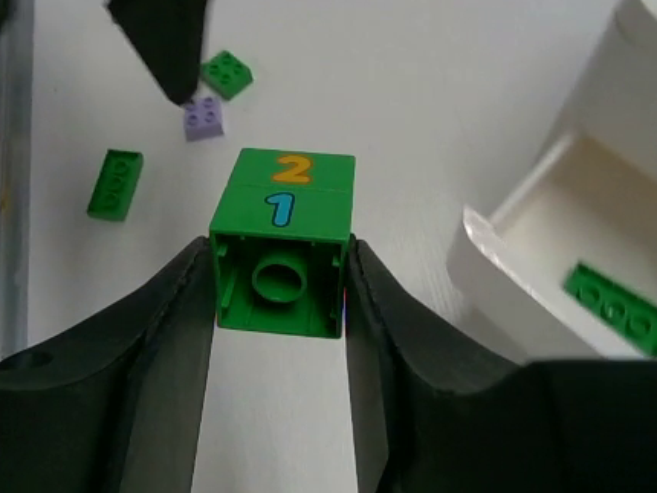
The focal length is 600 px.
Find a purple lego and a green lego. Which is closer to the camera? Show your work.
Purple lego: at (203, 116), depth ≈ 53.6 cm
Green lego: at (640, 322), depth ≈ 35.8 cm
Compare the depths: 35.8 < 53.6
Answer: green lego
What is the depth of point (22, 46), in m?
0.611
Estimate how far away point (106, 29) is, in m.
0.615
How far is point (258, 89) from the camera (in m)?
0.569
